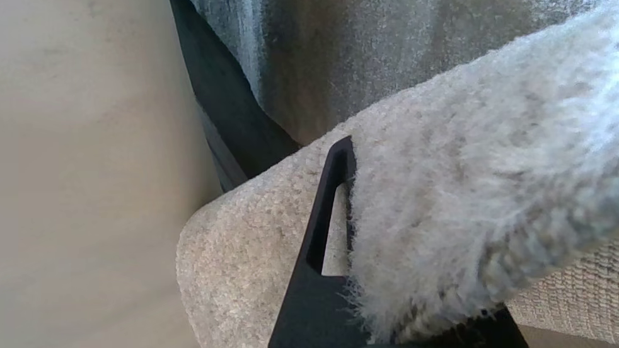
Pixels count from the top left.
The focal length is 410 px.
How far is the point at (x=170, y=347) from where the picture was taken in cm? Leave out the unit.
40.6
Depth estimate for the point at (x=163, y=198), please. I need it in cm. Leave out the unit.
25.7
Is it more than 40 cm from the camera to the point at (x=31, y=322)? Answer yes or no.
no
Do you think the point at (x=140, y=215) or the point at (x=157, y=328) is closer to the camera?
point at (x=140, y=215)
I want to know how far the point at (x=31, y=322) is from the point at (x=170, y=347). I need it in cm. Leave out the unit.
16.8
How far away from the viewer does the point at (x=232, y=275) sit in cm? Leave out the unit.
19.2
